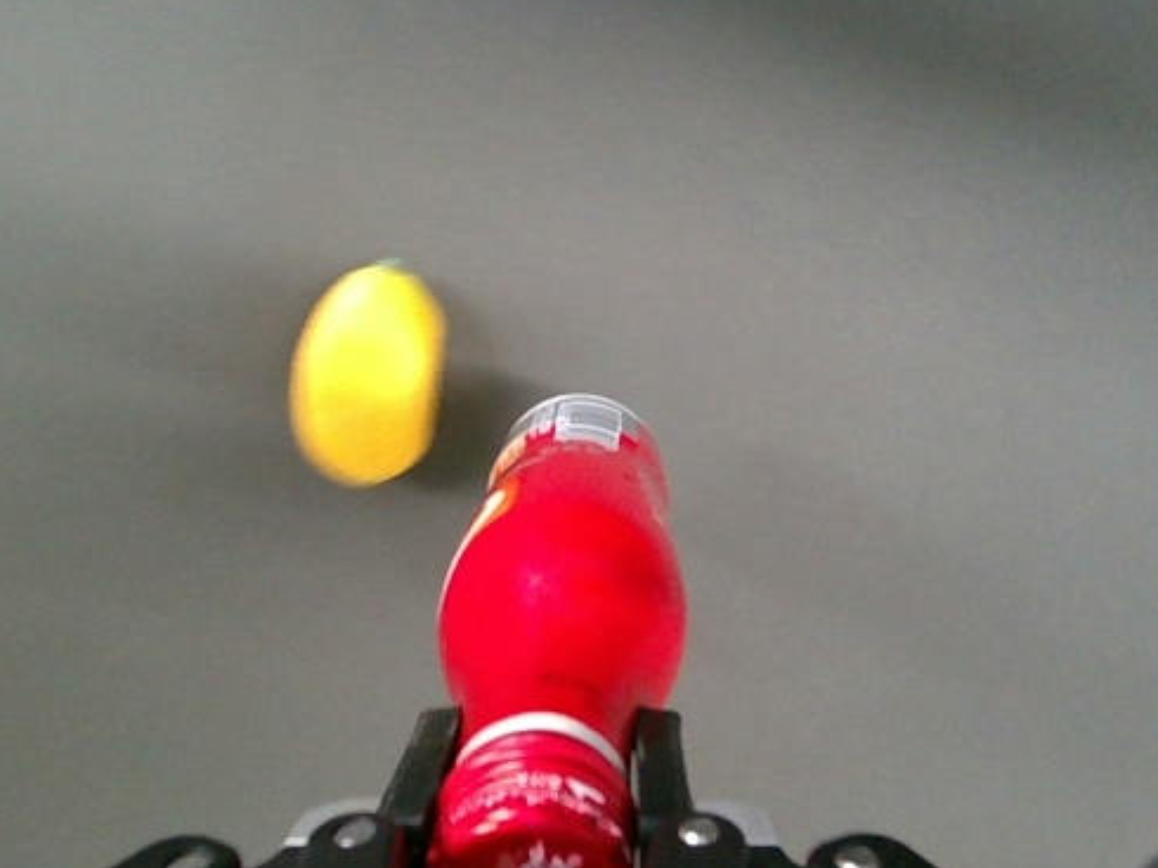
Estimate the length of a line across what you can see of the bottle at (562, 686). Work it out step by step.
Actual span: about 3.9 cm
Edges: (447, 682), (669, 691)
Apparent span = sqrt((669 - 447)^2 + (691 - 682)^2) = 222 px
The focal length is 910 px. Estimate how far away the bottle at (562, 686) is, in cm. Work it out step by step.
Depth = focal length * actual span / apparent span = 910 * 3.9 / 222 = 16.0 cm
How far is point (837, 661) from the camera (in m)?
0.413
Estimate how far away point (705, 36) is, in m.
0.347
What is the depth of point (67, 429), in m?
0.375
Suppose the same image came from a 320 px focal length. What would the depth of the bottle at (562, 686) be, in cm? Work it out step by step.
Depth = focal length * actual span / apparent span = 320 * 3.9 / 222 = 5.6 cm
